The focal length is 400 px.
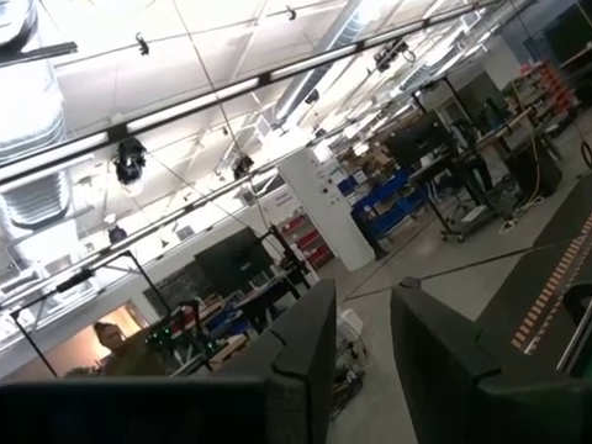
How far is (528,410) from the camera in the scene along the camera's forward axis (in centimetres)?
4.5

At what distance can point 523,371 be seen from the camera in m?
0.06

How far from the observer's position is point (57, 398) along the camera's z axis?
35 millimetres

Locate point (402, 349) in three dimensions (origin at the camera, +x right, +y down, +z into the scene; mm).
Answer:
(25, 30, 92)

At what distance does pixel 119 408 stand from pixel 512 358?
56mm

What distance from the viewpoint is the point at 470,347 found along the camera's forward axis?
0.213 ft

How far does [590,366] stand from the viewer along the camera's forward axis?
0.47 metres

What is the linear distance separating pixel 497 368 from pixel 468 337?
0.01m

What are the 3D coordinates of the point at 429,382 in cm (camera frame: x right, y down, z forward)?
(2.6, 3.2, 7.6)

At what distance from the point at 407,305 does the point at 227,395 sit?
0.06m

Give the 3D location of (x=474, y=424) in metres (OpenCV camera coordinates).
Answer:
(0.028, 0.032, 0.060)

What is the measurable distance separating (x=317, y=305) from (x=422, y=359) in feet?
0.08

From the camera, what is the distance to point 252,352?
2.61 inches

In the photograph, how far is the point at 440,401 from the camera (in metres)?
0.07

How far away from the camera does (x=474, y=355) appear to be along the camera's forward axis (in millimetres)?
62

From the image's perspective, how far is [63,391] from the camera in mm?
36
